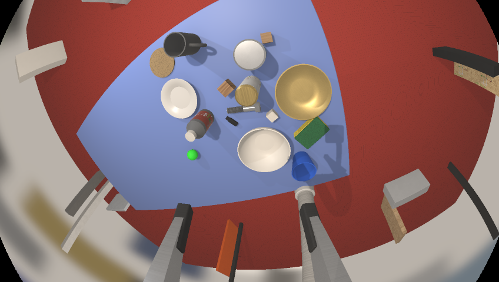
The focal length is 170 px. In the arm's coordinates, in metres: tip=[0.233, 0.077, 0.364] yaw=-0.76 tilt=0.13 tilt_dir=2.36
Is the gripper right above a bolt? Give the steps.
Bolt: pixel (243, 109)
Going straight down, the gripper lands at: (264, 85)
Offset right in the picture ≈ -0.058 m
Offset up in the picture ≈ -0.070 m
Picture right, in the arm's axes = (cos(yaw), sin(yaw)) = (cos(-0.76), sin(-0.76)) = (0.725, -0.689)
Picture up, in the arm's axes = (-sin(yaw), cos(yaw)) = (0.689, 0.725)
Move = offset right × picture right + offset up × picture up = -0.058 × (0.725, -0.689) + (-0.070) × (0.689, 0.725) = (-0.090, -0.011) m
Goal = tip + move = (0.233, 0.077) + (-0.090, -0.011) = (0.143, 0.066) m
Length of the move = √((-0.090)² + (-0.011)²) = 0.091 m
Lined up (within 0.02 m)? 0.091 ≥ 0.02, so no
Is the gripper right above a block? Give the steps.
Block: pixel (272, 115)
Going straight down, the gripper lands at: (264, 85)
Offset right in the picture ≈ 0.028 m
Offset up in the picture ≈ -0.085 m
Picture right, in the arm's axes = (cos(yaw), sin(yaw)) = (cos(-0.76), sin(-0.76)) = (0.725, -0.689)
Picture up, in the arm's axes = (-sin(yaw), cos(yaw)) = (0.689, 0.725)
Move = offset right × picture right + offset up × picture up = 0.028 × (0.725, -0.689) + (-0.085) × (0.689, 0.725) = (-0.038, -0.081) m
Goal = tip + move = (0.233, 0.077) + (-0.038, -0.081) = (0.195, -0.004) m
Length of the move = √((-0.038)² + (-0.081)²) = 0.089 m
Lined up (within 0.02 m)? 0.089 ≥ 0.02, so no
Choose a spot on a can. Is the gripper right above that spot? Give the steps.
Can: pixel (248, 91)
Going straight down, the gripper lands at: (264, 85)
Offset right in the picture ≈ -0.033 m
Offset up in the picture ≈ 0.014 m, after correcting for the viewing angle (in raw pixels, the point is below the landing spot)
Picture right, in the arm's axes = (cos(yaw), sin(yaw)) = (cos(-0.76), sin(-0.76)) = (0.725, -0.689)
Picture up, in the arm's axes = (-sin(yaw), cos(yaw)) = (0.689, 0.725)
Move = offset right × picture right + offset up × picture up = -0.033 × (0.725, -0.689) + 0.014 × (0.689, 0.725) = (-0.014, 0.033) m
Goal = tip + move = (0.233, 0.077) + (-0.014, 0.033) = (0.219, 0.110) m
Length of the move = √((-0.014)² + 0.033²) = 0.036 m
Lined up (within 0.02 m)? 0.036 ≥ 0.02, so no
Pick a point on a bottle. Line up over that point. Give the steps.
Bottle: pixel (199, 125)
Going straight down, the gripper lands at: (264, 85)
Offset right in the picture ≈ -0.175 m
Offset up in the picture ≈ -0.096 m
Picture right, in the arm's axes = (cos(yaw), sin(yaw)) = (cos(-0.76), sin(-0.76)) = (0.725, -0.689)
Picture up, in the arm's axes = (-sin(yaw), cos(yaw)) = (0.689, 0.725)
Move = offset right × picture right + offset up × picture up = -0.175 × (0.725, -0.689) + (-0.096) × (0.689, 0.725) = (-0.193, 0.051) m
Goal = tip + move = (0.233, 0.077) + (-0.193, 0.051) = (0.040, 0.128) m
Length of the move = √((-0.193)² + 0.051²) = 0.200 m
Already lined up (within 0.02 m)? 0.200 ≥ 0.02, so no
